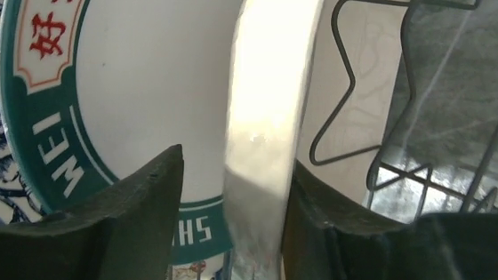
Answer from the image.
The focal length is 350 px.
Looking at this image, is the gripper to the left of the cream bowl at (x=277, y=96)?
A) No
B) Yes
B)
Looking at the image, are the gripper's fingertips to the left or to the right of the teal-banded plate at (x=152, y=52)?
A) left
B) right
B)
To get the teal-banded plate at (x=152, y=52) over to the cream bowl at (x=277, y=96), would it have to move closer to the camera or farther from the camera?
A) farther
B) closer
B)
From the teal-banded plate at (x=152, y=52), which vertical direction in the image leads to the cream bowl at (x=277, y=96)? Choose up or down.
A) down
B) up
A)
